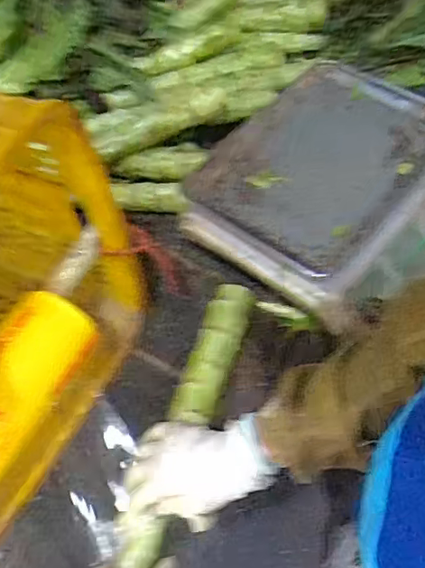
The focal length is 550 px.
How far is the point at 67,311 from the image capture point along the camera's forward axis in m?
0.597

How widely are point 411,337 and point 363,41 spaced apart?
2.152 feet

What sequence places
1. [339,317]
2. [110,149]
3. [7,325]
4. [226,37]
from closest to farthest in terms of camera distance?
[7,325] → [339,317] → [110,149] → [226,37]

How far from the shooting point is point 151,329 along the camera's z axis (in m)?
0.735

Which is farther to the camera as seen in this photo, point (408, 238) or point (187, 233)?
point (187, 233)

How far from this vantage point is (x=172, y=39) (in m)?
0.973

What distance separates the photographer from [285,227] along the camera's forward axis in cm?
67.5

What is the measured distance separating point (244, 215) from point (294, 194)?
0.069 metres

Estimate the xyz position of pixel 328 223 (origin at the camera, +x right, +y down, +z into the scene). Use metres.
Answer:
(0.139, -0.071, 0.663)

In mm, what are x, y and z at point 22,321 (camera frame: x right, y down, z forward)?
(-194, 39, 573)

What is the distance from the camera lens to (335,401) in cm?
49.4

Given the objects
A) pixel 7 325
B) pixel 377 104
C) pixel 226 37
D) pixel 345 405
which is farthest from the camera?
pixel 226 37

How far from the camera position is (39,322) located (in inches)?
22.84

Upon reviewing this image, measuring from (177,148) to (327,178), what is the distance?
0.932 feet

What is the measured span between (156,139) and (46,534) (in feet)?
1.854

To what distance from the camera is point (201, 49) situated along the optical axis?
967 millimetres

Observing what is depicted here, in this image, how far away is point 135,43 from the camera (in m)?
0.945

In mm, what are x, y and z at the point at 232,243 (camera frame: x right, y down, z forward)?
(25, -50, 696)

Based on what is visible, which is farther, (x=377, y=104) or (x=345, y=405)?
(x=377, y=104)

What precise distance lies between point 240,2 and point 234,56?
0.381ft

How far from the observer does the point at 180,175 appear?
0.870m

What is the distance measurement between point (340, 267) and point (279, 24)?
565mm

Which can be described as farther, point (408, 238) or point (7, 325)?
point (408, 238)
